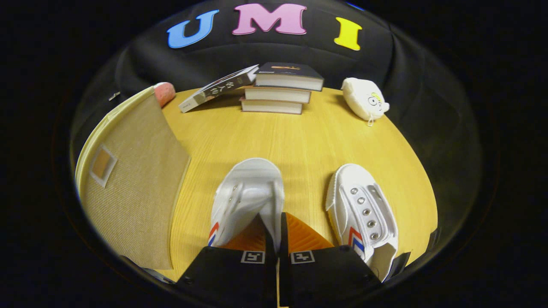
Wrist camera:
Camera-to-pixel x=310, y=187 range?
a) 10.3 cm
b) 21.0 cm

b

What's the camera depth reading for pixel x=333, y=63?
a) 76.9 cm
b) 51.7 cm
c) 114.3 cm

b

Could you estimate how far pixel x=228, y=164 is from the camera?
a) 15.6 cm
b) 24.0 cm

b

